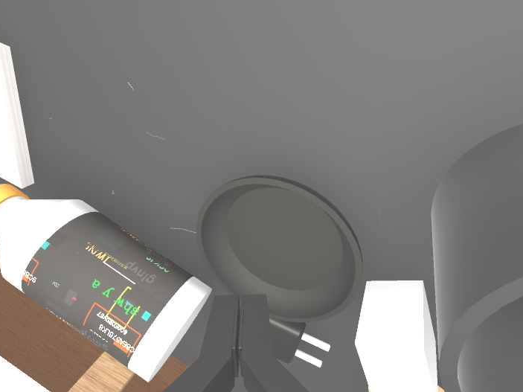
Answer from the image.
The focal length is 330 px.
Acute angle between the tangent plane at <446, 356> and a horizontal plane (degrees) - 0°
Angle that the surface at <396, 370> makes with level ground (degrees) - 0°
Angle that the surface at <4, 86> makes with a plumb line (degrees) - 1°
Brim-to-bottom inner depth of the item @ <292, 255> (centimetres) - 1.4 cm
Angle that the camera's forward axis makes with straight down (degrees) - 37°
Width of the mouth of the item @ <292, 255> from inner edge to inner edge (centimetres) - 8.8 cm
